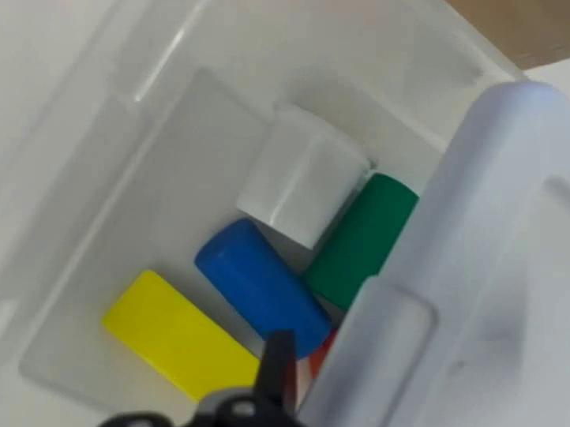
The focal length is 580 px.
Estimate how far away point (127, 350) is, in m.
0.249
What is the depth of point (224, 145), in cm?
25.0
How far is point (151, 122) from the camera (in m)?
0.238
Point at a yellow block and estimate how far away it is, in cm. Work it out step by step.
Location: (153, 318)
Endpoints: (159, 373), (206, 316)
Size in the image = √((206 - 159)² + (373 - 316)²) = 74 px
Physical size ≈ 3.0 cm
Depth = focal length · physical size / size in the image = 580 · 3.0 / 74 = 23.5 cm
